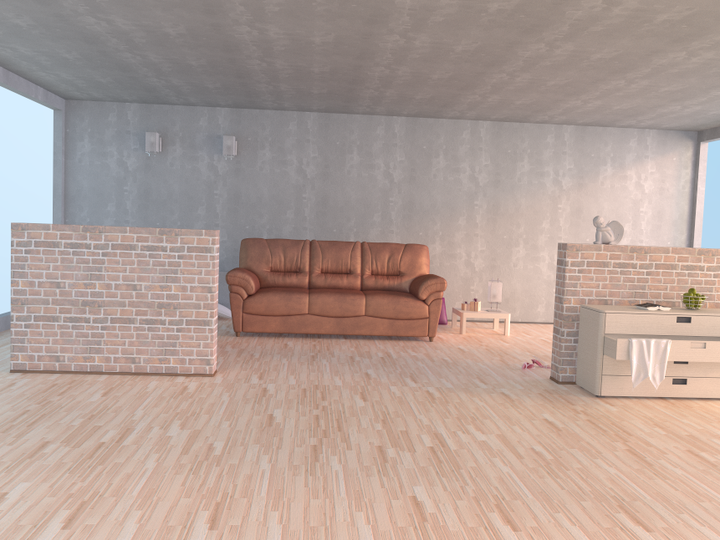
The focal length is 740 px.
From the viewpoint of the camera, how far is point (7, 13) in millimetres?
5086

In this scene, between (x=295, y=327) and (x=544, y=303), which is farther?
(x=544, y=303)

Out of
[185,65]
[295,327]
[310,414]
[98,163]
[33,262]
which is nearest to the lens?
[310,414]

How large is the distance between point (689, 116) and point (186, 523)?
7363mm

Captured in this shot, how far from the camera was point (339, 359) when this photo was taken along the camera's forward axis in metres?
6.26

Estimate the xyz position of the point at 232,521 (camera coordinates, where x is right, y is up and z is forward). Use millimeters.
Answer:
(-476, -941, 2769)

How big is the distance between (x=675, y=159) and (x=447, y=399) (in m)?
5.92

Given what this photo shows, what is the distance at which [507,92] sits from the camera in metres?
7.16

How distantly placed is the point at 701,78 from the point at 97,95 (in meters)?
6.17

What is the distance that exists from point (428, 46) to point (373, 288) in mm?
3069

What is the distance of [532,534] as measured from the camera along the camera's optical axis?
2.74 metres

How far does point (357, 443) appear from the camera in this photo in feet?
12.6

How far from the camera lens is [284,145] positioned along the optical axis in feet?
29.2

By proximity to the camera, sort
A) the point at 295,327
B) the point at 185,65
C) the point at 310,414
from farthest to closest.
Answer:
the point at 295,327 → the point at 185,65 → the point at 310,414

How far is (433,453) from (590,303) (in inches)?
93.1

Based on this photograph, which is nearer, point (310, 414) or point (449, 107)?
point (310, 414)

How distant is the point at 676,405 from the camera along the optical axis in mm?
4972

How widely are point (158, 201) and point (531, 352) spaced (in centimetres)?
470

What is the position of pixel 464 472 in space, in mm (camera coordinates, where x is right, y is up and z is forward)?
(485, -940, 3418)

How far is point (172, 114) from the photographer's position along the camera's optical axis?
28.9 ft

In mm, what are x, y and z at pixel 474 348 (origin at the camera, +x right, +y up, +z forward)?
(1095, -755, 7060)

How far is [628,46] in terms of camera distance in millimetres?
5265

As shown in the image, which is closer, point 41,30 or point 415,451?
point 415,451
